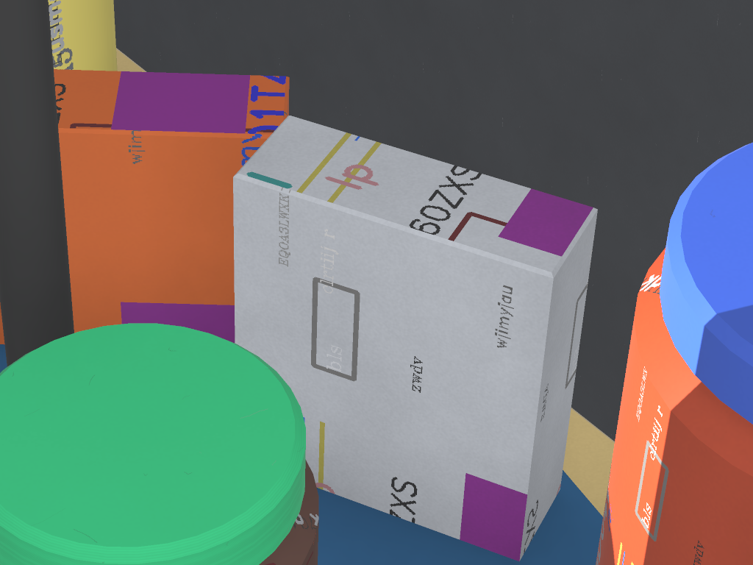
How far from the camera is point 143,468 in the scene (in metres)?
0.352

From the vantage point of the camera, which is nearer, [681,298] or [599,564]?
[681,298]

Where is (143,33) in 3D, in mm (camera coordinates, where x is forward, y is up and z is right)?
(1267, 157, -147)

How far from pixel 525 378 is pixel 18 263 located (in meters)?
0.116

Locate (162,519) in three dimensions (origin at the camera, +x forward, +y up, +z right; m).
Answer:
(0.343, -0.040, -0.037)

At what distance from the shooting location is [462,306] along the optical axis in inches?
17.12

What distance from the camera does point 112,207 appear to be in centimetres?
49.8

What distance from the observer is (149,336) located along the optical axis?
38.0 cm

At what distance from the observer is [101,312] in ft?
1.706

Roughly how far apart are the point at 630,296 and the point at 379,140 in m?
0.193

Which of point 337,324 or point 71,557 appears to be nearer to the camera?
point 71,557

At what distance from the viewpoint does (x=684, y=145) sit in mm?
904

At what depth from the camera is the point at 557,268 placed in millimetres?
421

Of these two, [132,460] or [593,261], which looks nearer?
[132,460]

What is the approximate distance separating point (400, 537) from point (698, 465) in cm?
15.4

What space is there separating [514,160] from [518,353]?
0.580 metres

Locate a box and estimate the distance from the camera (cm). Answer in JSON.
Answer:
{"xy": [415, 326], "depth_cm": 44.4}

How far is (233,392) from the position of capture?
1.209 ft
